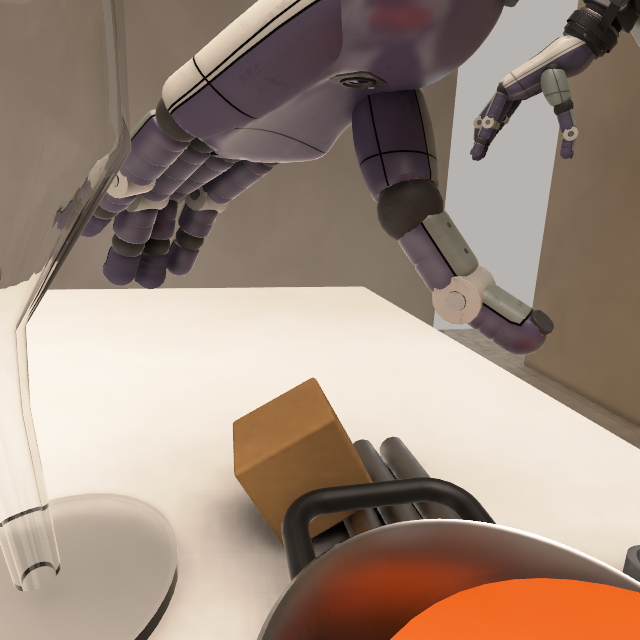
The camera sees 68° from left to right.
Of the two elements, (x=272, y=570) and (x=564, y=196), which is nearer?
(x=272, y=570)

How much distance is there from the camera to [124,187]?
0.543 feet

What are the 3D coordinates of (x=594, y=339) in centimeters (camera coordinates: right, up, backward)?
(132.4, -9.4, -227.2)

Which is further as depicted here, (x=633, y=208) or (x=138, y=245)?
(x=633, y=208)

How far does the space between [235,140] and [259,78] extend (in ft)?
0.122

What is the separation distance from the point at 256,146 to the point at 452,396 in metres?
0.291

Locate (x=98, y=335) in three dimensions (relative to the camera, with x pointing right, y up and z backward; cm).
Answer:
(-25.1, -1.8, -53.4)

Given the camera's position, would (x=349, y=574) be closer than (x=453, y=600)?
No

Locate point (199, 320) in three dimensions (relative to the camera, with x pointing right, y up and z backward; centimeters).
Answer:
(-15.6, -0.1, -61.2)

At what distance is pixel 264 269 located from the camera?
2.198 meters

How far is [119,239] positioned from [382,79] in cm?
12.6

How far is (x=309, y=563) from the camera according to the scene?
0.139 metres

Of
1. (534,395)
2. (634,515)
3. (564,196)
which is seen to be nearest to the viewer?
(634,515)

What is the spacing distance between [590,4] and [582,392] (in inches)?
85.70

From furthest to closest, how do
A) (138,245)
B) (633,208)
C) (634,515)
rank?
(633,208)
(634,515)
(138,245)

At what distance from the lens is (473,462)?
11.78 inches

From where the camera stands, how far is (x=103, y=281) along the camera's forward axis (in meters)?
2.051

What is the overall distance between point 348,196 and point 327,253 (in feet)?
0.923

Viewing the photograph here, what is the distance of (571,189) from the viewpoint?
239.0 cm

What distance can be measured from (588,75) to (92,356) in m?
2.647

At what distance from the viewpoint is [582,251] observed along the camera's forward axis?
2330 millimetres

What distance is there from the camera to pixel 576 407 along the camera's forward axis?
2222 millimetres

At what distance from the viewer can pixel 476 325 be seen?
156mm
